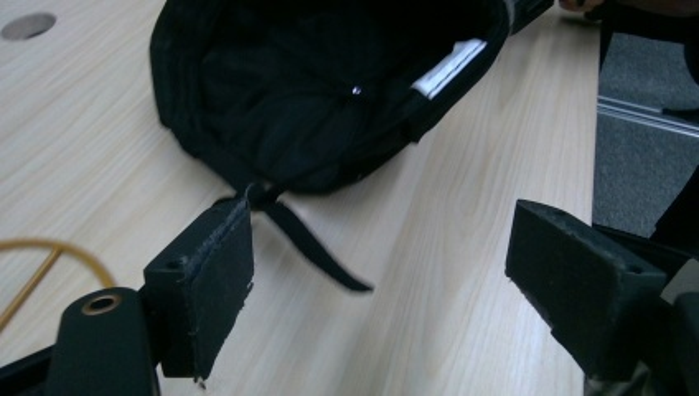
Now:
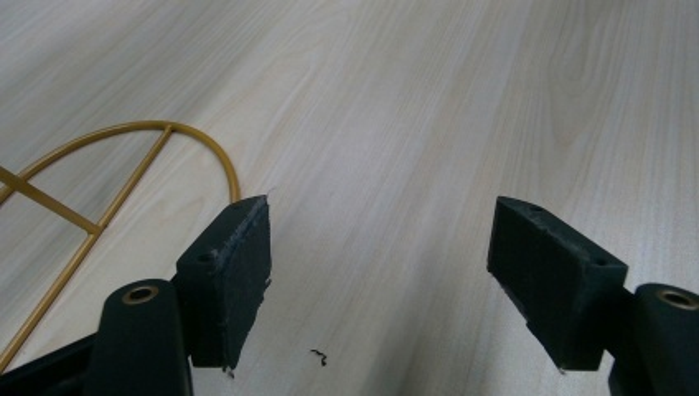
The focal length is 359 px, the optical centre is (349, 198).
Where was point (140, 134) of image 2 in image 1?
[25, 253]
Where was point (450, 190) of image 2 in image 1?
[336, 341]
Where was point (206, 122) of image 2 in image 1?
[100, 243]
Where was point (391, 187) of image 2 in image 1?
[279, 334]
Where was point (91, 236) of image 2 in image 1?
out of view
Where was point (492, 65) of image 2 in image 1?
[393, 193]
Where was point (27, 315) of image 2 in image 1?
out of view
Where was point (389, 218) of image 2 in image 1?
[273, 373]
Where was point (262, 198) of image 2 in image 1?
on the gripper
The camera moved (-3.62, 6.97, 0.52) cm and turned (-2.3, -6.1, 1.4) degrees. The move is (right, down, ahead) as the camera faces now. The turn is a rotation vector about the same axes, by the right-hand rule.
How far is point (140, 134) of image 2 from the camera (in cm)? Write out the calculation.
In image 1: (25, 253)
Lens distortion: small
Corrected for the turn = (25, 253) rotated by (2.3, 6.1, -1.4) degrees = (91, 241)
Parallax in y = 241 - 134 = 107 px
Pixels from centre = 241 - 198 = 43 px
Depth = (focal length · move down - pixels from centre · move ahead) / parallax = (359 · 6.97 - 43 · 0.52) / 107 = (2502.23 - 22.36) / 107 = 2479.87 / 107 = 23.2 cm
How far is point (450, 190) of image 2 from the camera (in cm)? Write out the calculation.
In image 1: (336, 341)
Lens distortion: small
Corrected for the turn = (336, 341) rotated by (2.3, 6.1, -1.4) degrees = (377, 325)
Parallax in y = 325 - 190 = 135 px
Pixels from centre = 325 - 198 = 127 px
Depth = (focal length · move down - pixels from centre · move ahead) / parallax = (359 · 6.97 - 127 · 0.52) / 135 = (2502.23 - 66.04) / 135 = 2436.19 / 135 = 18.0 cm
